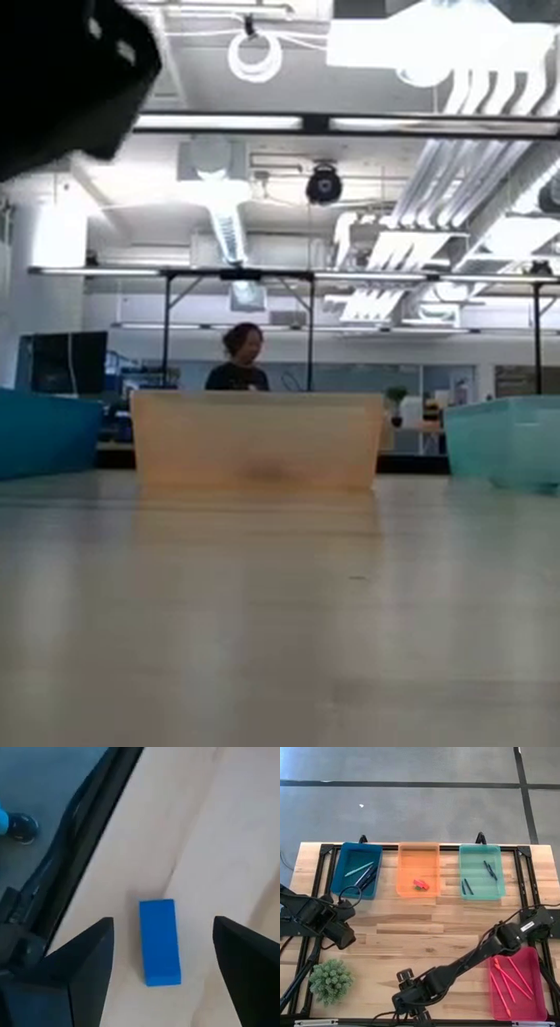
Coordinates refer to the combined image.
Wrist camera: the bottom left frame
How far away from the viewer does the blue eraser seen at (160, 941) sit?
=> Somewhere near 152 mm.
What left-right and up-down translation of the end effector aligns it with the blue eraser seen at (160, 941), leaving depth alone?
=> About 0 mm left and 30 mm down.
